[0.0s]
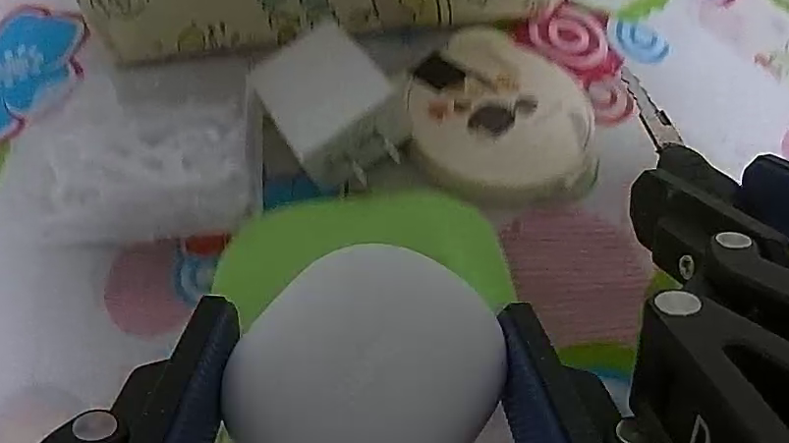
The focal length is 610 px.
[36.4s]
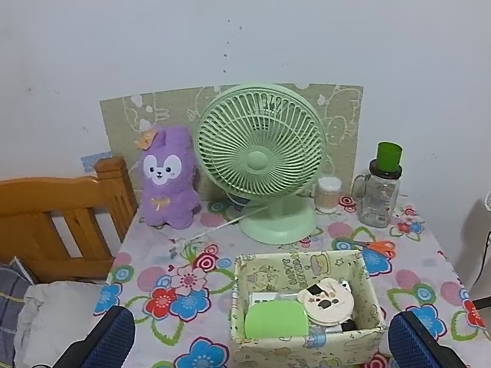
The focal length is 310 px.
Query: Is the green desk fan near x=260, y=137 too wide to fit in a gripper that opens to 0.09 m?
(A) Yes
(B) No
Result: (A)
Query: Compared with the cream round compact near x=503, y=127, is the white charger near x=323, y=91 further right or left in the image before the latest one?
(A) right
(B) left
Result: (B)
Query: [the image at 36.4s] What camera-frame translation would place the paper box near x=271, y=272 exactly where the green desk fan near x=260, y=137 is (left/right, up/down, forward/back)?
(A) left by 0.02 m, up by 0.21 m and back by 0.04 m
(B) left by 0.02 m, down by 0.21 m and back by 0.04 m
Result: (A)
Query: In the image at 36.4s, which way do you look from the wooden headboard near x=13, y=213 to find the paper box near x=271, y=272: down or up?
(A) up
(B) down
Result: (B)
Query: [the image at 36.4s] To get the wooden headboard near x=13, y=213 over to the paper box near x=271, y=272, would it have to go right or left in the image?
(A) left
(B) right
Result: (B)
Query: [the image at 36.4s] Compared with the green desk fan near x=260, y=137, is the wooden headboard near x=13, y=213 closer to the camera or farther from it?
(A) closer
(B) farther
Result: (B)
